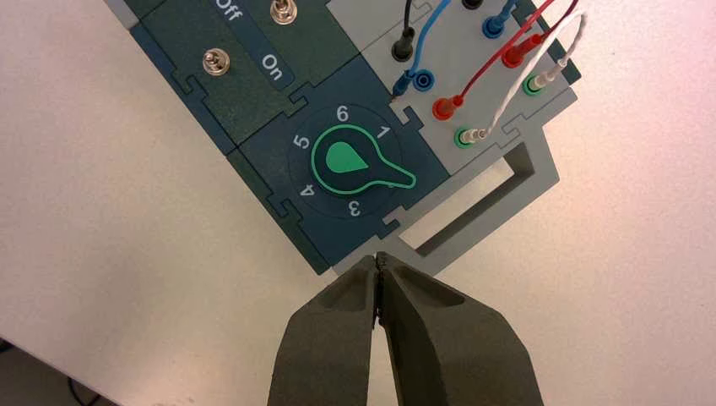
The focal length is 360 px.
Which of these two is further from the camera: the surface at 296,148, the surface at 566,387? The surface at 566,387 is the more distant one.
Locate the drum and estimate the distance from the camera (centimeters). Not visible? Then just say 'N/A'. N/A
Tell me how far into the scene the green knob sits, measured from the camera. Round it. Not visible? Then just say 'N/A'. Looks like 21 centimeters.
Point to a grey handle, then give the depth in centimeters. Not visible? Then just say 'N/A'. 490,201, 25 centimeters
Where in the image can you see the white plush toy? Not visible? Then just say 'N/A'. N/A
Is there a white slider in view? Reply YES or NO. NO.
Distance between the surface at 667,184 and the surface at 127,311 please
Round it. About 50 centimeters.
